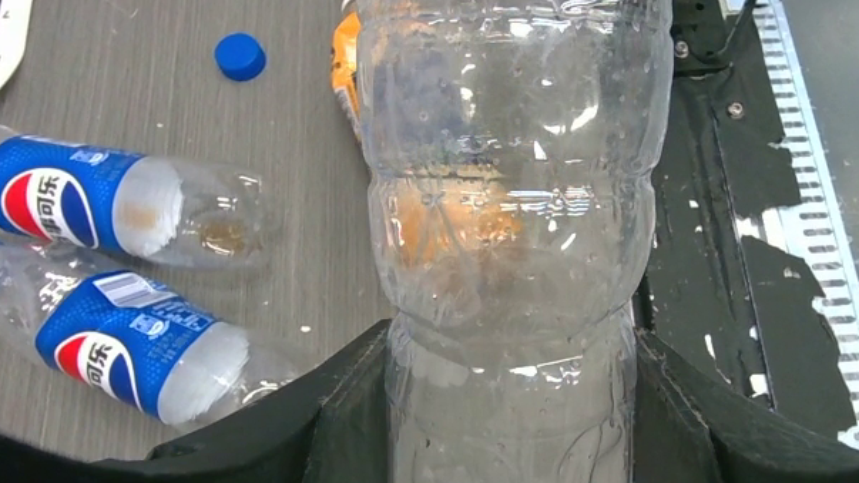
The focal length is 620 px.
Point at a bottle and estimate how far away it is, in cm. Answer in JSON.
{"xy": [165, 210], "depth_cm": 31.9}
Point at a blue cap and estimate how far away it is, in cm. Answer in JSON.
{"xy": [241, 59], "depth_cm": 40.1}
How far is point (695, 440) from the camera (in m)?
0.082
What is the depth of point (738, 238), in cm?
37.4
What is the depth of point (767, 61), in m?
0.416
